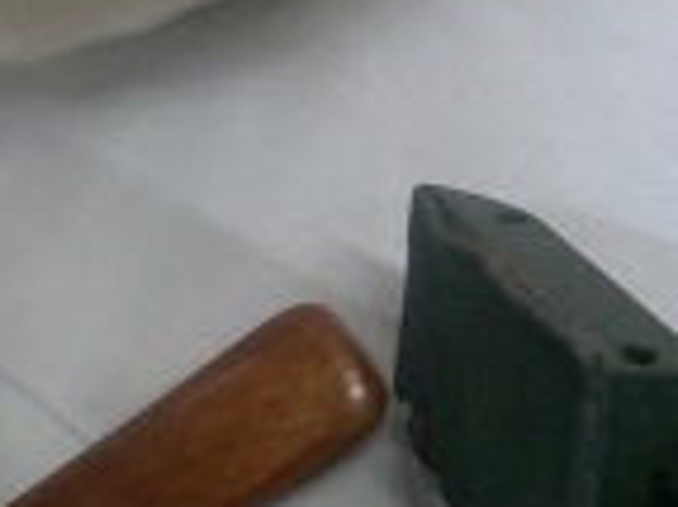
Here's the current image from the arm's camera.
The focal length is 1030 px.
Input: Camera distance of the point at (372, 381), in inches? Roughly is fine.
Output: 4
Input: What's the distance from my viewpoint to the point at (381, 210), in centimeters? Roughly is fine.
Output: 12
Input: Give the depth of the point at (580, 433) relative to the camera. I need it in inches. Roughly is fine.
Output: 3
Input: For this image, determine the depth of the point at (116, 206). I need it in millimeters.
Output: 128
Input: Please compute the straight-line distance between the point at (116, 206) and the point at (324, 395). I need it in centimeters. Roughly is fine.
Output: 4
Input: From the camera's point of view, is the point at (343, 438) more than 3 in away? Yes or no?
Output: Yes.
